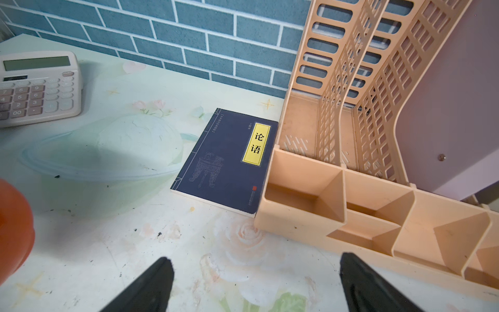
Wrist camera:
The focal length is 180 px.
(1) With 89 mm more along my pointing direction, would I still be short of the navy book?
Solution: yes
(2) Left or right of the claw is the navy book?
Solution: left
